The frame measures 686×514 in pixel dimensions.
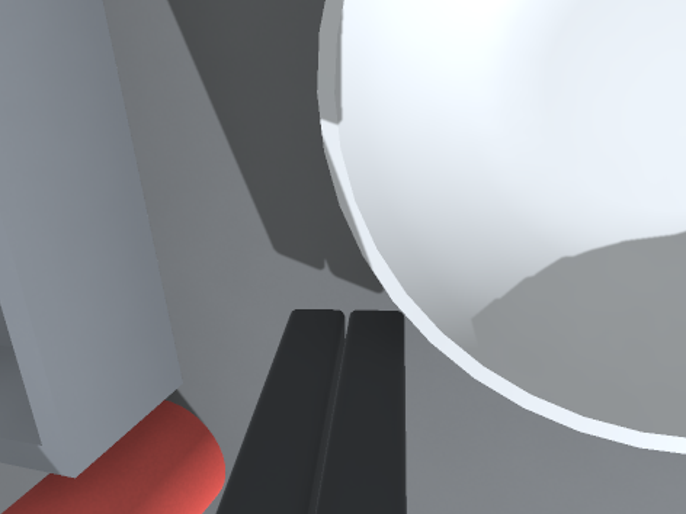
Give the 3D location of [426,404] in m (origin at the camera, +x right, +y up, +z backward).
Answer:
(0.019, -0.034, -0.147)

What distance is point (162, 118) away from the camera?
14.7cm

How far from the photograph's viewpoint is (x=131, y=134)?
0.499ft

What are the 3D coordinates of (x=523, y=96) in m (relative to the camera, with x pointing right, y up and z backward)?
(0.032, 0.028, -0.110)

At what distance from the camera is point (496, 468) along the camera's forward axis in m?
0.146

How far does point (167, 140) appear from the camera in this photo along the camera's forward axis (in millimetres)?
149

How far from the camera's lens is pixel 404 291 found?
10.8 cm

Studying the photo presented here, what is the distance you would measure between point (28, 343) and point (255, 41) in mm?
76

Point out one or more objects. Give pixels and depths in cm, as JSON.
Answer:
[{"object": "cylinder", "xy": [108, 504], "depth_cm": 15.0}, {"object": "bowl", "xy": [605, 143], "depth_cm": 10.8}]

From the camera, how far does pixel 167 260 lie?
0.162m

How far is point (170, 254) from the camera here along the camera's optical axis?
161 millimetres

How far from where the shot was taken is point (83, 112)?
139mm

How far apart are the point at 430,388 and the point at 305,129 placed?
6.4 centimetres
